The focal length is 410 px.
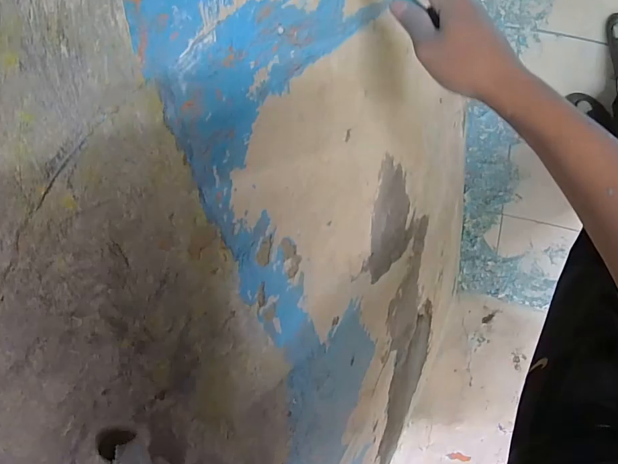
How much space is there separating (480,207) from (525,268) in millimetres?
315

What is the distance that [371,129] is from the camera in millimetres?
464

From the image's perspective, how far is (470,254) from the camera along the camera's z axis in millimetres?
1371

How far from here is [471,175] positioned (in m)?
1.161

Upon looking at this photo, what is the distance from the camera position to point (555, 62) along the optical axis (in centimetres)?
80.3

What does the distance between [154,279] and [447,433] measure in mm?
1227

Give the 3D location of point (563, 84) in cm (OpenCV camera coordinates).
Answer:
(60.4, -37.6, 82.4)

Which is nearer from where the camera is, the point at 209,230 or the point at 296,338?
the point at 209,230

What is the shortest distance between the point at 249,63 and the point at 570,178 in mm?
236

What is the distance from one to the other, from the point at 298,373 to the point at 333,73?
0.299 m

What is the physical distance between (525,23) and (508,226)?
2.175 feet

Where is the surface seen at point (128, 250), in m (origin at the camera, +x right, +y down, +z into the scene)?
(-0.095, 0.008, 0.202)

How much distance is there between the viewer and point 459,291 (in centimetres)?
152.7

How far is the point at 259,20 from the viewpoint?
10.12 inches

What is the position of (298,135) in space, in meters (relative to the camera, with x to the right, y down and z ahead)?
(-0.010, -0.078, 0.332)

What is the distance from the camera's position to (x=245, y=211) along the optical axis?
0.291 m

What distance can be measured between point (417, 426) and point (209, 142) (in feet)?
4.011

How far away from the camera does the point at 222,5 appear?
0.734 ft

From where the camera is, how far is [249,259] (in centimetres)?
30.3
